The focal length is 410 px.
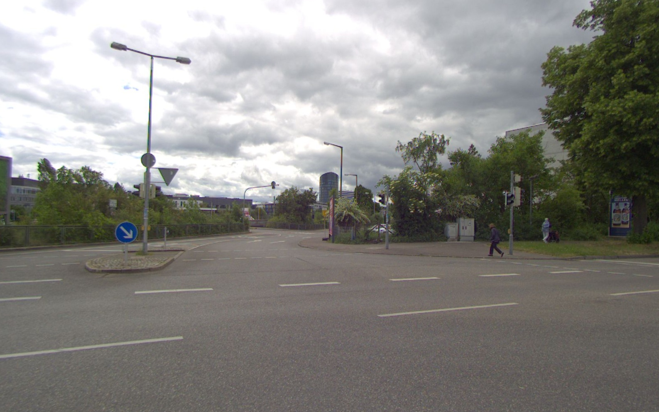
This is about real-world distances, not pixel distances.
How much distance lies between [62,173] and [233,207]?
27.0 m

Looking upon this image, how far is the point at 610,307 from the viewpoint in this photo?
7263 millimetres

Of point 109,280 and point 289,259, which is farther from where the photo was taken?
point 289,259

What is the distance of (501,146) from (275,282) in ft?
98.4

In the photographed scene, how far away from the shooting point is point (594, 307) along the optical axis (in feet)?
23.3

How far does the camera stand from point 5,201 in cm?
2002

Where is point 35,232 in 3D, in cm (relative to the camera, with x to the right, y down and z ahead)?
(-1698, 145, 2257)

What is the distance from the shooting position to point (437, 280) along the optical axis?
10.2m

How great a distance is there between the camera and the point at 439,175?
27152 mm

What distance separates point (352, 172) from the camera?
68.5 metres

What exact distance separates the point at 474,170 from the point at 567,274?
707 inches

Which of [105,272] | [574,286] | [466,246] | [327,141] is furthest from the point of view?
[327,141]

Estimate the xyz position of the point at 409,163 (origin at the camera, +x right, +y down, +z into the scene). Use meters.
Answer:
(4.71, -2.44, 24.79)

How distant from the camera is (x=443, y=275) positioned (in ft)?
36.5

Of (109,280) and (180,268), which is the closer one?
(109,280)

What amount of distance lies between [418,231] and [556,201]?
48.8ft

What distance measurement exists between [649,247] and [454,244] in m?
10.4

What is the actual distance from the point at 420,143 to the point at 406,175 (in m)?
2.58

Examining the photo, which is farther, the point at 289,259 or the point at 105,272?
the point at 289,259

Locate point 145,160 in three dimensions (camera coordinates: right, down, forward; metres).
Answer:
(-7.77, -1.84, 16.80)

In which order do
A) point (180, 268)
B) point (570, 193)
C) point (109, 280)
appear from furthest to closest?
point (570, 193) → point (180, 268) → point (109, 280)

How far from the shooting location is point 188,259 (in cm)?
1420

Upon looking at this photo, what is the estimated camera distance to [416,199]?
951 inches
